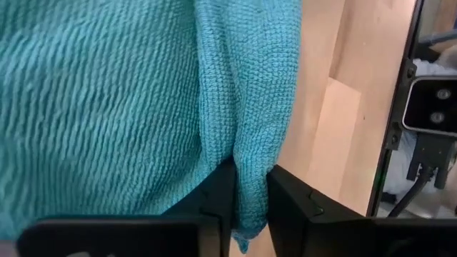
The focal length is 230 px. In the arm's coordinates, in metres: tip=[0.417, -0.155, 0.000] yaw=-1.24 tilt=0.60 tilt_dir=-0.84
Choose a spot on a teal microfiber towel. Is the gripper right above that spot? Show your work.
Teal microfiber towel: at (148, 82)
Where the gripper would land: (236, 164)
Error right in the picture ≈ -0.043 m
Error up in the picture ≈ 0.040 m
Picture right, in the arm's axes = (cos(yaw), sin(yaw)) = (cos(-1.24), sin(-1.24)) = (0.325, -0.946)
Picture up, in the arm's axes = (-sin(yaw), cos(yaw)) = (0.946, 0.325)
Move = error right × picture right + error up × picture up = -0.043 × (0.325, -0.946) + 0.040 × (0.946, 0.325) = (0.024, 0.054) m
Target = tip + move = (0.417, -0.155) + (0.024, 0.054) = (0.441, -0.101) m
Distance to move = √(0.024² + 0.054²) = 0.059 m
Lined up (within 0.02 m)? 0.059 ≥ 0.02, so no
